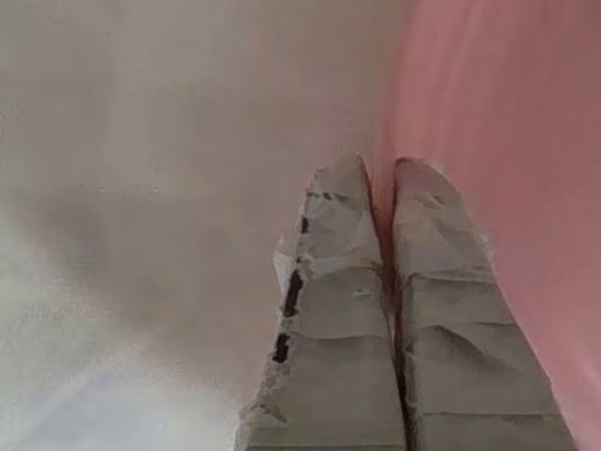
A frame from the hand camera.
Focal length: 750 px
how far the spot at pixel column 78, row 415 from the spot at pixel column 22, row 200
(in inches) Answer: approximately 1.5 in
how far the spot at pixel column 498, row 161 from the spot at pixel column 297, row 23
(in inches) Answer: approximately 2.0 in
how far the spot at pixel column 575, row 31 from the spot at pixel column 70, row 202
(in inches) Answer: approximately 4.2 in
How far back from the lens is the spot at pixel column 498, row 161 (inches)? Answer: approximately 6.1 in
